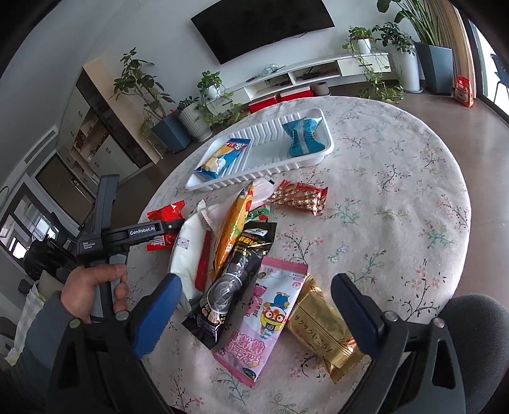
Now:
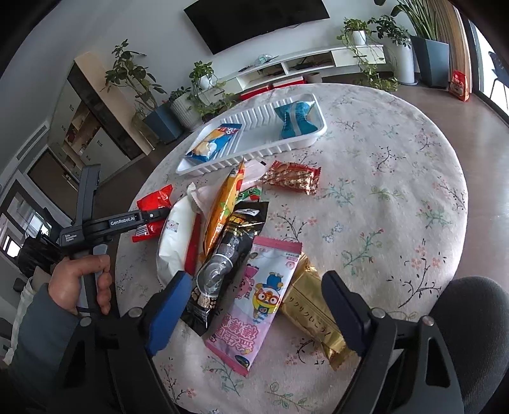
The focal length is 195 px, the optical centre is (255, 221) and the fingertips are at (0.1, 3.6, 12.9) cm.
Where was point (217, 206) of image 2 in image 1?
[227, 226]
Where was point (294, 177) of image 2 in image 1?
[301, 197]
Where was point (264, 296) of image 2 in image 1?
[271, 314]
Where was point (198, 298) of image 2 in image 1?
[209, 314]
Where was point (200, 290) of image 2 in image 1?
[211, 307]
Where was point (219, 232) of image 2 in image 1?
[229, 252]
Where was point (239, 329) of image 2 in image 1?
[247, 344]
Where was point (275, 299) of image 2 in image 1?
[281, 317]
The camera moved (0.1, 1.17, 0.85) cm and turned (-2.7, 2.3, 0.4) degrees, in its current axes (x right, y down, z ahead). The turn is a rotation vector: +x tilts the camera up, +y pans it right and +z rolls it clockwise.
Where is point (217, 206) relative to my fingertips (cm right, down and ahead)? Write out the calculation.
In image 1: (227, 226)
Lens distortion: small
Without the rotation = (227, 226) rotated by (2.7, -2.3, -0.4) degrees = (219, 217)
Disparity in y = 217 - 206 = 11 px
Pixels from centre = 217 - 221 = -4 px
Depth = (focal length × move down - pixels from centre × move ahead) / disparity = (195 × 1.17 - (-4) × 0.85) / 11 = (228.15 - (-3.4)) / 11 = 231.55 / 11 = 21.1 cm
Right of the camera = (x - centre x) × depth / focal length = (217 - 255) × 21.1 / 195 = -4.1 cm
Down from the camera = (y - centre y) × depth / focal length = (206 - 221) × 21.1 / 195 = -1.6 cm
Offset = (right, down, depth) - fingertips = (-4.1, -1.6, 21.1) - (0.1, 3.6, 12.9) = (-4.2, -5.2, 8.2) cm
Between the fingers? no
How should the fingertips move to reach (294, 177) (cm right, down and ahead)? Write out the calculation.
In image 1: (301, 197)
Lens distortion: small
Without the rotation = (301, 197) rotated by (2.7, -2.3, -0.4) degrees = (293, 188)
Disparity in y = 188 - 177 = 11 px
Pixels from centre = 188 - 221 = -33 px
Depth = (focal length × move down - pixels from centre × move ahead) / disparity = (195 × 1.17 - (-33) × 0.85) / 11 = (228.15 - (-28.05)) / 11 = 256.2 / 11 = 23.3 cm
Right of the camera ≈ 4.8 cm
Down from the camera ≈ -5.4 cm
Offset = (right, down, depth) - fingertips = (4.8, -5.4, 23.3) - (0.1, 3.6, 12.9) = (4.7, -9.0, 10.4) cm
Between the fingers? no
